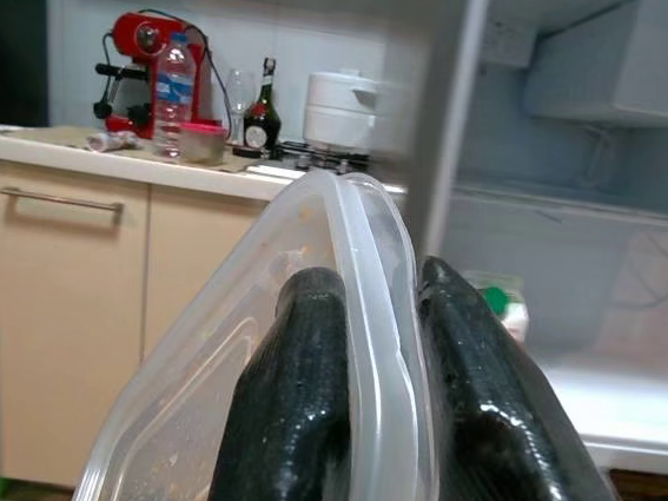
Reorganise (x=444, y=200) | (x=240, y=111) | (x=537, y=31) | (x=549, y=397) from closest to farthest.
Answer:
(x=549, y=397), (x=444, y=200), (x=537, y=31), (x=240, y=111)

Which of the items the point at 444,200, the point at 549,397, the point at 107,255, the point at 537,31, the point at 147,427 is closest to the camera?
the point at 549,397

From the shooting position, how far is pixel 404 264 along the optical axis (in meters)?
0.092

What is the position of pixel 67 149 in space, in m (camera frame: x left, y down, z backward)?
(0.468, -0.178, -0.832)

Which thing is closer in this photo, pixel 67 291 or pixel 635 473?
pixel 635 473

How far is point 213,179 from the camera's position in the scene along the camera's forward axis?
0.838m

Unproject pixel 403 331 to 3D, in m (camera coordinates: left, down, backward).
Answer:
(-0.011, 0.013, -0.077)

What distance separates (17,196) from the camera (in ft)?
2.816

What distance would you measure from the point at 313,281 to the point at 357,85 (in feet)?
3.448

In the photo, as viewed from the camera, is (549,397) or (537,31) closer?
(549,397)

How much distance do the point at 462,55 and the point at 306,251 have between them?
28.1 centimetres

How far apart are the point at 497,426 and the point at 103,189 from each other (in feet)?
3.005

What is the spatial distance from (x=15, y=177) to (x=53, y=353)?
0.343 meters

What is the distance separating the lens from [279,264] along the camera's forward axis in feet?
0.490

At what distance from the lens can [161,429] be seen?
191mm

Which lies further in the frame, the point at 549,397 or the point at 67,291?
the point at 67,291

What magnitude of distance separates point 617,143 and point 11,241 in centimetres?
105.8

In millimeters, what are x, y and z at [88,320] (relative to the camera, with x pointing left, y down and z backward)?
(471, 134, -913)

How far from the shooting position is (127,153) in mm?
865

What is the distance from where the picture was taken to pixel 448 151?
1.230 ft

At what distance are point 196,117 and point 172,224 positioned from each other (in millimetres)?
415

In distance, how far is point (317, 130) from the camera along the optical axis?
1.115m

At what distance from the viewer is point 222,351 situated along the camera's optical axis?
0.169 meters
